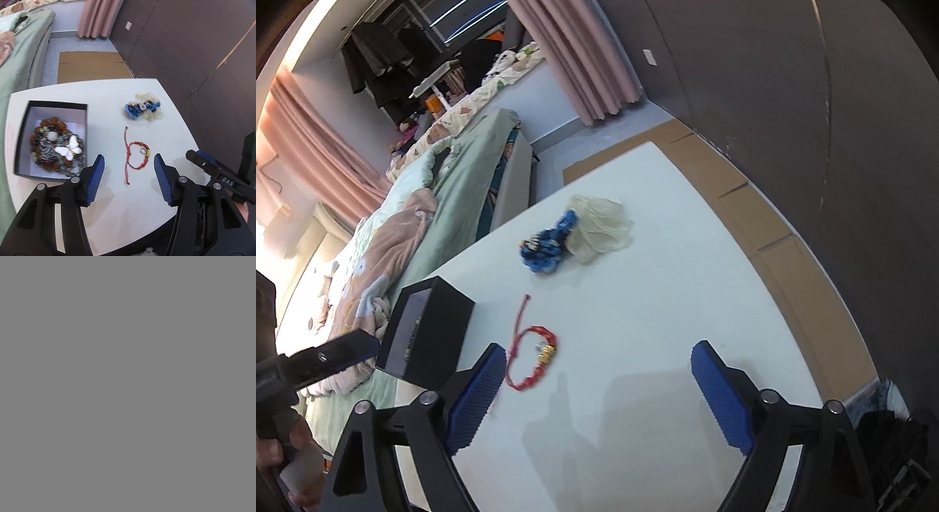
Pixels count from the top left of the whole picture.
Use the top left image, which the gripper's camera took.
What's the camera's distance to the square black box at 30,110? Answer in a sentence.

Looking through the camera, the square black box at 30,110 is about 14.7 cm away.

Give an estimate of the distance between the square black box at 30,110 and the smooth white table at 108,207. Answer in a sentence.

A string stretched from the square black box at 30,110 to the smooth white table at 108,207 would measure 20.4 cm.

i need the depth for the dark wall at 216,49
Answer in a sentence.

The dark wall at 216,49 lies at roughly 39.9 cm from the camera.

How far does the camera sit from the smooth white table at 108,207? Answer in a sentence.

The estimated depth of the smooth white table at 108,207 from the camera is 16.9 cm.

